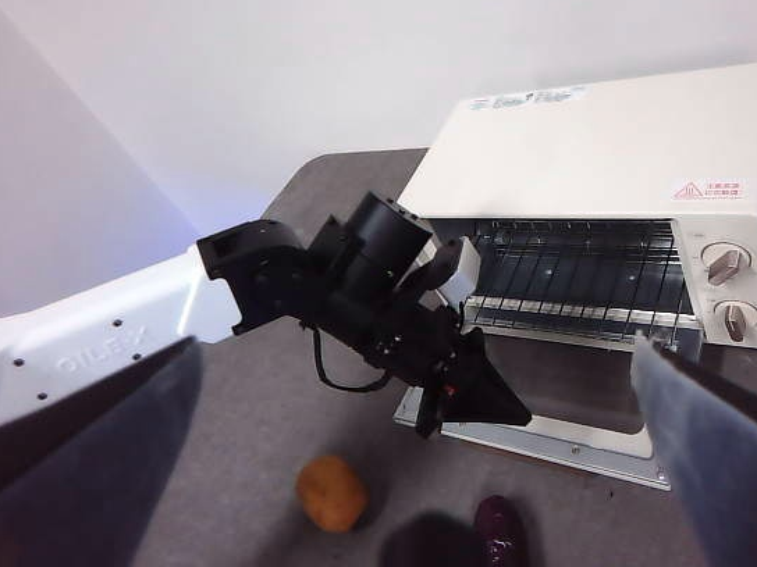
Prompt: Right or left: which way to slide the gripper toward the potato near (333, 494)?
Response: Left.

